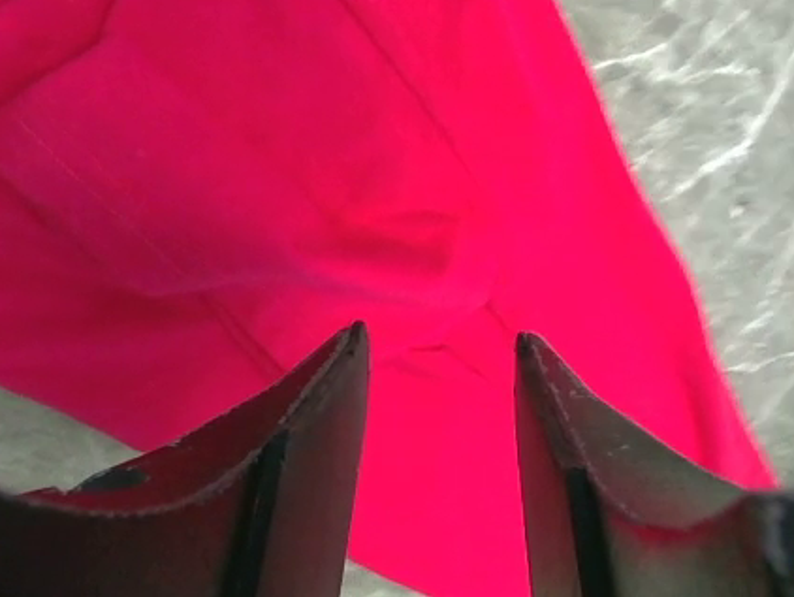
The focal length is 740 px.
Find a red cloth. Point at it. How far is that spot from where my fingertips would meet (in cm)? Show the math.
Where the fingertips would meet: at (440, 346), depth ≈ 14.9 cm
Red cloth: at (239, 93), depth ≈ 24.3 cm
Ahead = object depth − fingertip depth = 24.3 − 14.9 = 9.4 cm
Right of the fingertips ≈ -7.0 cm
Down from the fingertips ≈ -7.2 cm
Distance = √(ahead² + right² + down²) = √(9.4² + (-7.0)² + (-7.2)²) = 13.8 cm
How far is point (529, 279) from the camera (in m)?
0.36
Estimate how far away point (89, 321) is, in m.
0.24
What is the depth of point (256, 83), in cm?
24.5
